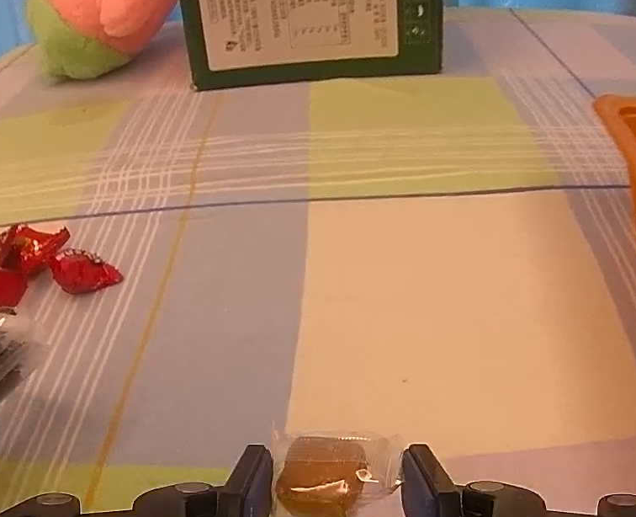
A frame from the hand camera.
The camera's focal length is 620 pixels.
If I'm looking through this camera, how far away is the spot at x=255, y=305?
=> 296 mm.
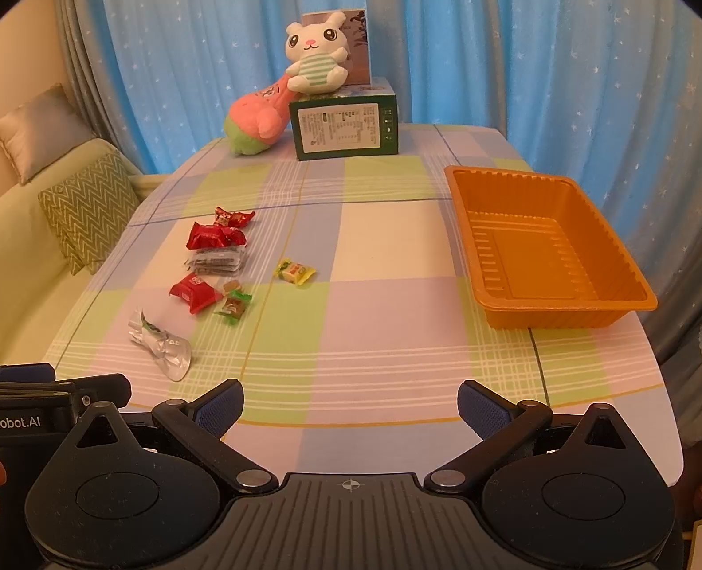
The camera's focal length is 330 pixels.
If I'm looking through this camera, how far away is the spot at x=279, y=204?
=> 530 mm.
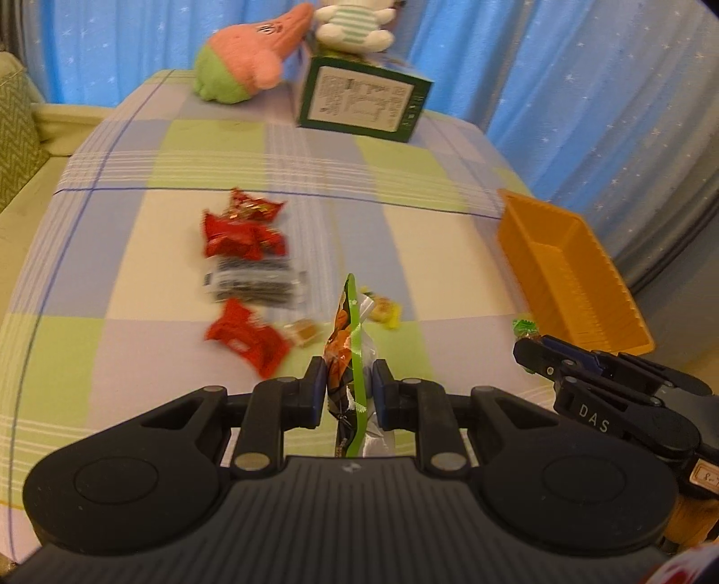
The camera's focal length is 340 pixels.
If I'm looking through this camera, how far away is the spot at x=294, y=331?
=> 279 mm.
